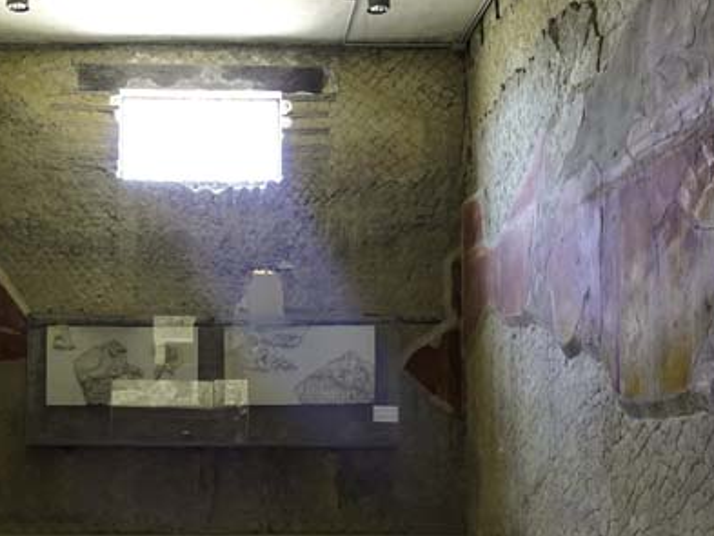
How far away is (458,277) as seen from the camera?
7.81 metres

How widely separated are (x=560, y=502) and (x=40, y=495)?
3.61 metres

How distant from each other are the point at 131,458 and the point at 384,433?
5.78 feet

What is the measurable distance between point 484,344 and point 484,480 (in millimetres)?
881

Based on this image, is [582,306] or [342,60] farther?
[342,60]

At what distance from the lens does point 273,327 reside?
297 inches

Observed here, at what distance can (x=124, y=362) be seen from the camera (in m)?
7.28

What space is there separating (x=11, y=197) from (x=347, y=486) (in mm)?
3124

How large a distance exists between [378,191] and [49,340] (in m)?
2.54

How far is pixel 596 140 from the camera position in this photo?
5.11 meters

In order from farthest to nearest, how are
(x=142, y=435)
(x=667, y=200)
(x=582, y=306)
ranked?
(x=142, y=435) > (x=582, y=306) > (x=667, y=200)

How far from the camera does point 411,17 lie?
7.40m

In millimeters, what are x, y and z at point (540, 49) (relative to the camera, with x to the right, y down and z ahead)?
(943, -1143, 6096)

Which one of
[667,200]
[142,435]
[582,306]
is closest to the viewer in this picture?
[667,200]

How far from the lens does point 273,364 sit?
24.5 ft

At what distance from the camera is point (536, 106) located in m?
6.16

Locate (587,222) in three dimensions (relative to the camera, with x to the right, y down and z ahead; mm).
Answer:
(1029, -195, 5204)

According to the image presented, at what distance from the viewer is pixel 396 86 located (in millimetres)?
7931

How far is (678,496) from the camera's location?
4.13 metres

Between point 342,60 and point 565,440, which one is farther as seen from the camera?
point 342,60

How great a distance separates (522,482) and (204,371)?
233 centimetres

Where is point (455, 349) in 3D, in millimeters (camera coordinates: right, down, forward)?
(666, 582, 7749)

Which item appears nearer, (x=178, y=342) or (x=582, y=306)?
(x=582, y=306)
